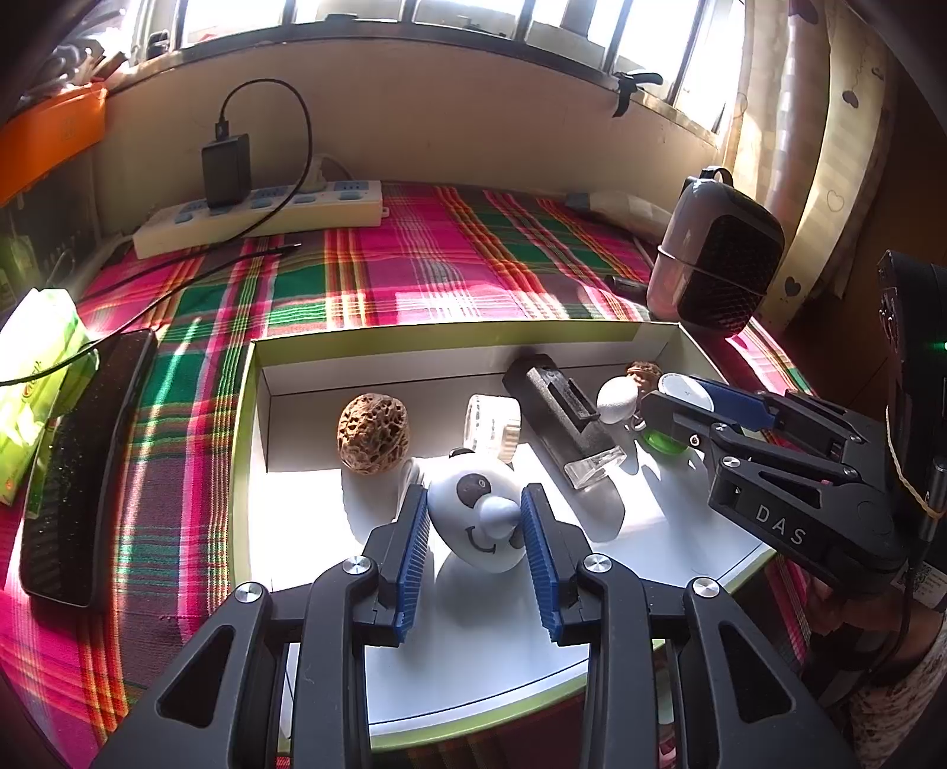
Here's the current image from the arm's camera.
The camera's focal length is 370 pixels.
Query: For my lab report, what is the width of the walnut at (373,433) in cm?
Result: 2.7 cm or so.
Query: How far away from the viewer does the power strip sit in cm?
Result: Looks like 26.9 cm.
